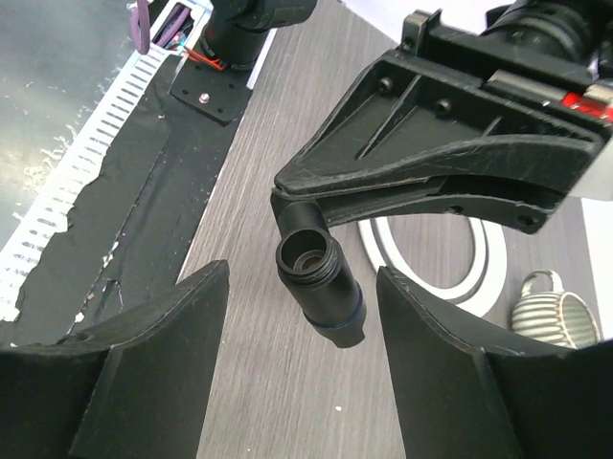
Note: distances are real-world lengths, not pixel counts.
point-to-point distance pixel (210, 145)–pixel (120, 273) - 161mm.
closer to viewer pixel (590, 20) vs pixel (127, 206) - Pixel (590, 20).
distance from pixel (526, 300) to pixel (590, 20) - 422mm.
